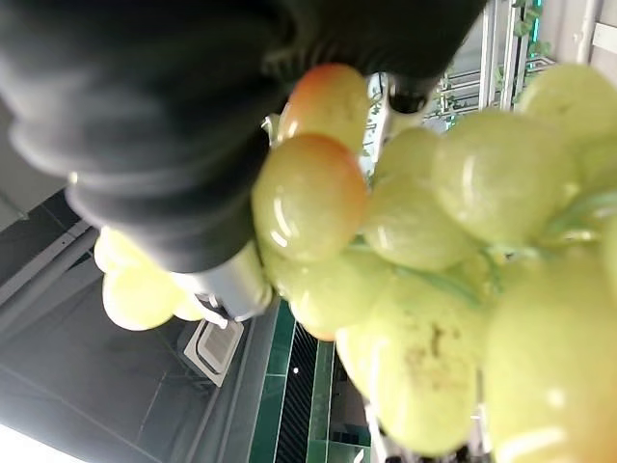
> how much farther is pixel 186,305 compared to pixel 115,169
5.2 cm
